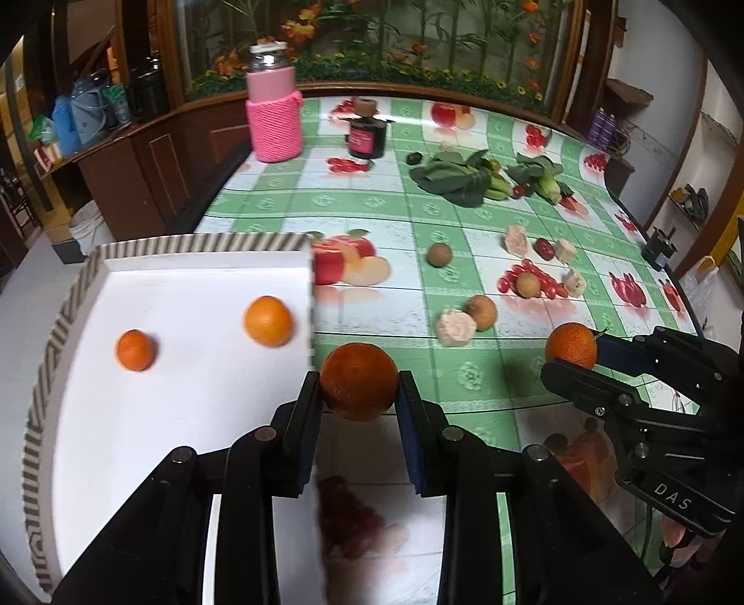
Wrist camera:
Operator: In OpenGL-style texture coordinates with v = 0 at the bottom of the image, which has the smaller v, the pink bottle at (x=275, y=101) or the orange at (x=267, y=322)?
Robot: The orange.
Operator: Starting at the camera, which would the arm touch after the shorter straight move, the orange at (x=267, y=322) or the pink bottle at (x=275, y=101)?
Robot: The orange.
